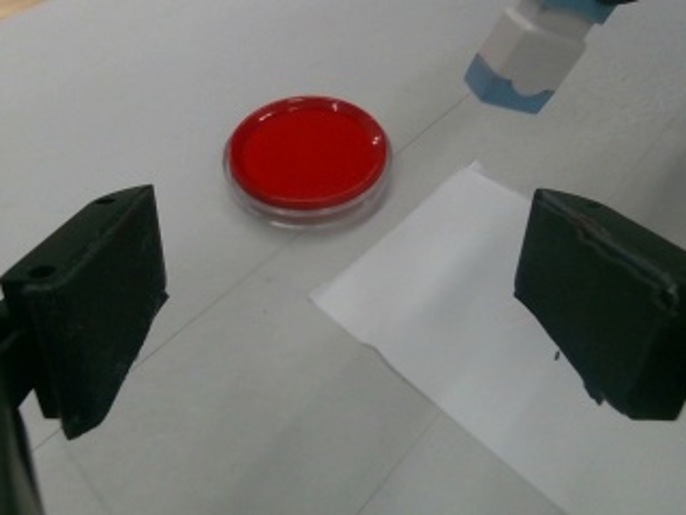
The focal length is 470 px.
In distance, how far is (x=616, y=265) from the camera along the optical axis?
2.58 inches

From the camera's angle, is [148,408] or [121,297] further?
[148,408]

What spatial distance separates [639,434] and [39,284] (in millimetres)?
182

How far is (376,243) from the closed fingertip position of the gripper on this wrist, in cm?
10.1

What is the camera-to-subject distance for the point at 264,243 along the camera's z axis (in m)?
0.206

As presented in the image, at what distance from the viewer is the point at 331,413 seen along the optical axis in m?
0.163

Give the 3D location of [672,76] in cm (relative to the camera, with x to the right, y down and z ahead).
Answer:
(19.2, -10.6, 28.4)

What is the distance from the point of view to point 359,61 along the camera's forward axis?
0.289 meters

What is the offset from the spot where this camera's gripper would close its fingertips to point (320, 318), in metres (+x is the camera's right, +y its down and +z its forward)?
(-0.006, 0.029, 0.077)

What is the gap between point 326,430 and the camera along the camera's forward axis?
0.525 feet

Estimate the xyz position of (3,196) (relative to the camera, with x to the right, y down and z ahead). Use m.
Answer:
(-0.169, -0.031, 0.219)

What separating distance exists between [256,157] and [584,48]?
0.452 ft

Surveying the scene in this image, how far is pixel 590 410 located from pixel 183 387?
144 mm

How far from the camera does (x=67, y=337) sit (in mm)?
65

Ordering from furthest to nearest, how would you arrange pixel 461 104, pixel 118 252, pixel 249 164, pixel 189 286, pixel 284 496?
pixel 461 104
pixel 249 164
pixel 189 286
pixel 284 496
pixel 118 252

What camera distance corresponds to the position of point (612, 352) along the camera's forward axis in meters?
0.066

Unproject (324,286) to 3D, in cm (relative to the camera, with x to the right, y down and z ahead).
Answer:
(-0.8, 1.2, 19.4)

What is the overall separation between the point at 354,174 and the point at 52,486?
0.543 ft

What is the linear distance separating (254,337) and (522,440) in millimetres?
101

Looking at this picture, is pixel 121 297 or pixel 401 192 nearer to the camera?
pixel 121 297

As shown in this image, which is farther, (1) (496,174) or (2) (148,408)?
(1) (496,174)

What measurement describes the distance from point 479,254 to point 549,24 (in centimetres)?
9.6

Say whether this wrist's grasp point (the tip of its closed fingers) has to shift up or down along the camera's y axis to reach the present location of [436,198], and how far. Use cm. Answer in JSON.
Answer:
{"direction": "up", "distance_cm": 2.3}

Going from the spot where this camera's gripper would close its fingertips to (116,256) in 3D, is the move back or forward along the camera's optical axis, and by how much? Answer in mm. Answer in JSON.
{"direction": "back", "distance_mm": 31}

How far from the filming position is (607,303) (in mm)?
67

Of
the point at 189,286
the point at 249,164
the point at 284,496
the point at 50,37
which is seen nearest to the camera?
the point at 284,496

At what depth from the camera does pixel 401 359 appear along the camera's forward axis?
0.176 metres
